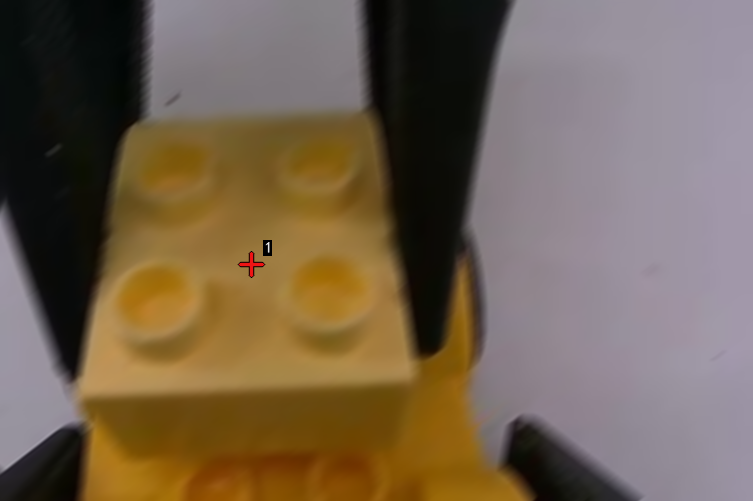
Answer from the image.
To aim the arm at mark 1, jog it 0.2in to the left and 1.4in up.
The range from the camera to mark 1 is 3.0in.
